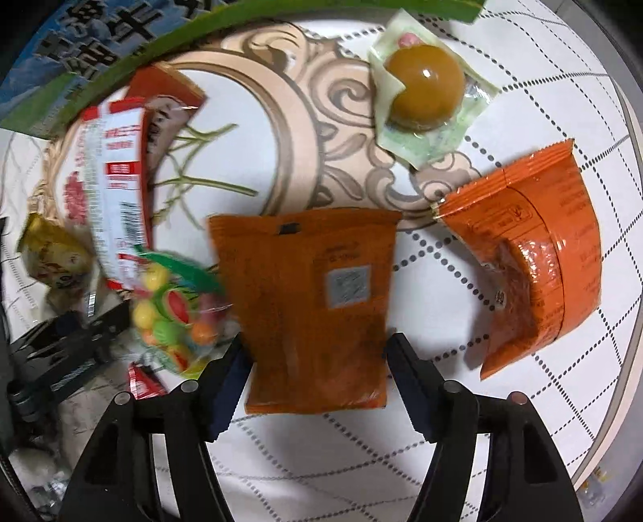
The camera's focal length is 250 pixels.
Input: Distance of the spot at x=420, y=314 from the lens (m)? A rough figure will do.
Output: 0.10 m.
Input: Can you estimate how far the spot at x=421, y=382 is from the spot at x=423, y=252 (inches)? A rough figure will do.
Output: 2 in.
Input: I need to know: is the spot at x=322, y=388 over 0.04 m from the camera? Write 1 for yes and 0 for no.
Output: 1
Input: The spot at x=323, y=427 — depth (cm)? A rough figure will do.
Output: 12 cm.
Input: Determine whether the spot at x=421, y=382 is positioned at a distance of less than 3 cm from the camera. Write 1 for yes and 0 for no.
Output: 0
